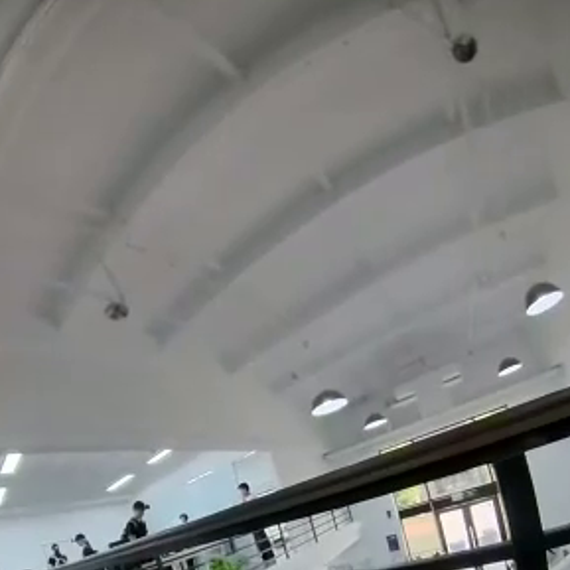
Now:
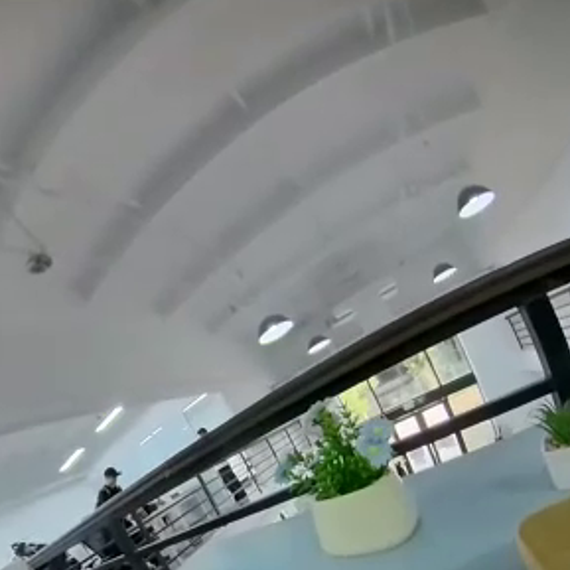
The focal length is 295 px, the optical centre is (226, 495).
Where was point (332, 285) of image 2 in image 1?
[396, 366]
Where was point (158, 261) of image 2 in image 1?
[232, 322]
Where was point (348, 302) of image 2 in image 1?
[410, 385]
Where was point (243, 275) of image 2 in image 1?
[310, 346]
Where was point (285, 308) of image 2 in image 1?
[344, 384]
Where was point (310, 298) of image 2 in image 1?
[373, 376]
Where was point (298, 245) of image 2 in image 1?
[367, 325]
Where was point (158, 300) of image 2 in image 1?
[227, 358]
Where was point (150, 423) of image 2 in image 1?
[199, 466]
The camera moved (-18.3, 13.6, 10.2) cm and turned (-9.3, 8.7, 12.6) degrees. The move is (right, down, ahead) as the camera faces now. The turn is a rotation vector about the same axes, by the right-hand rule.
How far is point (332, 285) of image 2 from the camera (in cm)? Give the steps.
In image 1: (396, 366)
Lens distortion: too large to triangulate
Depth: about 468.9 cm
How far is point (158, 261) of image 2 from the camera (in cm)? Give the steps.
In image 1: (232, 322)
Lens distortion: too large to triangulate
Depth: about 319.5 cm
